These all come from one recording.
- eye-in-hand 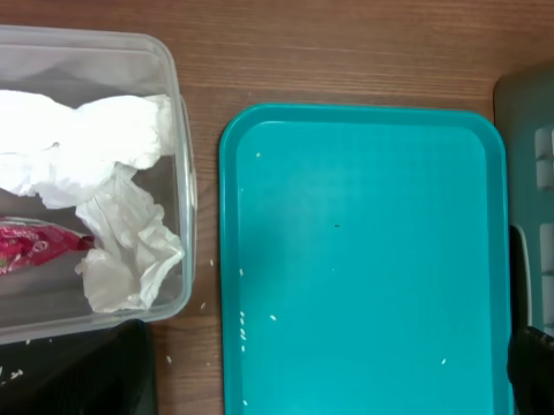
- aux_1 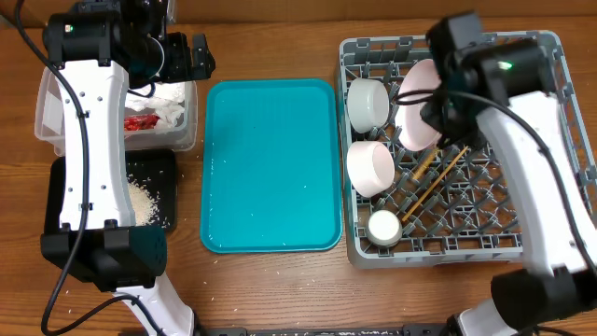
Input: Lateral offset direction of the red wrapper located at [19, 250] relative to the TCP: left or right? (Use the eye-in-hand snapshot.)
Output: Left
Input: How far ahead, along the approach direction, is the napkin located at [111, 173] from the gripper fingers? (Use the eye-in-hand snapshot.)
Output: Approximately 0.206 m
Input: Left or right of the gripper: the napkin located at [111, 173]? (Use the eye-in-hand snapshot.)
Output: Left
